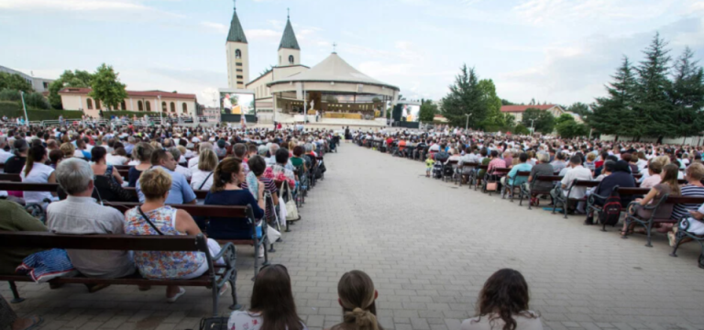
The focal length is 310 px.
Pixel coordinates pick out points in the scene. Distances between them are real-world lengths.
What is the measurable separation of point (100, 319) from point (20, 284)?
147 cm

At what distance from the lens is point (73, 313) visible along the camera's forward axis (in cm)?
282

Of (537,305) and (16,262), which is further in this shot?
(537,305)

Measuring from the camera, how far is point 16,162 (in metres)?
5.36

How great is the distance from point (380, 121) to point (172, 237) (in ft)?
157

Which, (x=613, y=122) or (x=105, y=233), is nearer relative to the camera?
(x=105, y=233)

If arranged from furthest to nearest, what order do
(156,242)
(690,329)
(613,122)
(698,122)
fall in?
(613,122) > (698,122) > (690,329) > (156,242)

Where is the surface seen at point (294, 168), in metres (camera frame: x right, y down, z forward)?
(-1.33, 0.07, 7.15)

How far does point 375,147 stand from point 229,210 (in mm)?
23073

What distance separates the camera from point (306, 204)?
295 inches

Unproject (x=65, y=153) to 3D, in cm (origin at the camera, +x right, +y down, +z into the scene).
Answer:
(-512, -20, 549)

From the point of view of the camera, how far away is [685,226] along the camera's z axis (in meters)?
4.53

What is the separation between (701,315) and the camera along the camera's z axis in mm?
3150

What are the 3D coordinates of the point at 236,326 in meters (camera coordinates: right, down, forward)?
(-0.67, 0.93, 1.77)

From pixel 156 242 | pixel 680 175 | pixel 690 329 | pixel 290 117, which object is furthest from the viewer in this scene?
pixel 290 117

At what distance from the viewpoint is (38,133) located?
12.6m

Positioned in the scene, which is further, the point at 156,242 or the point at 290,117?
the point at 290,117

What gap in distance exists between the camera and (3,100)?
46250mm

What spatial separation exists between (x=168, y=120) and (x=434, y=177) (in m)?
39.8

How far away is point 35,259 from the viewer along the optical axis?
265cm

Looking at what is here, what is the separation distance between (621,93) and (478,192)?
38.8 metres

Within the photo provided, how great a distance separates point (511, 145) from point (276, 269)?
17.6 metres

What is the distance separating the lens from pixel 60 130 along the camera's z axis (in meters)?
17.4
